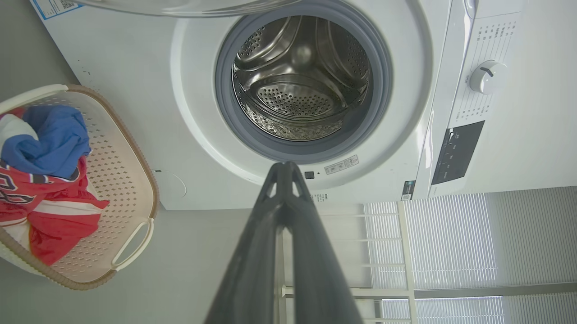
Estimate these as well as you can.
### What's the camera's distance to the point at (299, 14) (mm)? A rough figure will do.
368 millimetres

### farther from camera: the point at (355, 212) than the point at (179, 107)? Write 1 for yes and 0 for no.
1

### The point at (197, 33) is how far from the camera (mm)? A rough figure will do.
395 millimetres

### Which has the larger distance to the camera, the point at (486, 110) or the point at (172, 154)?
the point at (172, 154)

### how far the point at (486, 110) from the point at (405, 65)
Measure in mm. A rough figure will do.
204 millimetres

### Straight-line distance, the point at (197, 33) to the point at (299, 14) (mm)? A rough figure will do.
186 millimetres

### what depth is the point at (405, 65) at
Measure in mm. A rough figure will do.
397 millimetres

